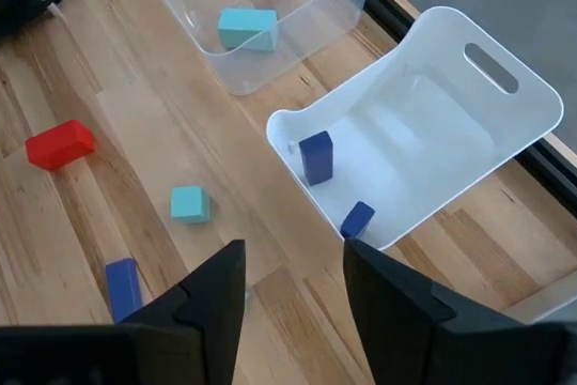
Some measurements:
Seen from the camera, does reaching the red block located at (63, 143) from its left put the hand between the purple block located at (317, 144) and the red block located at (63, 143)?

no

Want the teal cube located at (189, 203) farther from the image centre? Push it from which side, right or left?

right

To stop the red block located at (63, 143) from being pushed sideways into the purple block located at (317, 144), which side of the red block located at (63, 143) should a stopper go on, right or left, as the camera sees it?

right

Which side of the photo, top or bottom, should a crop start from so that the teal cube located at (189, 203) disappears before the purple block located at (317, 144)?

bottom

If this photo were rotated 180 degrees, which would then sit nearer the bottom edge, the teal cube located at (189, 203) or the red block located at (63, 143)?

the red block

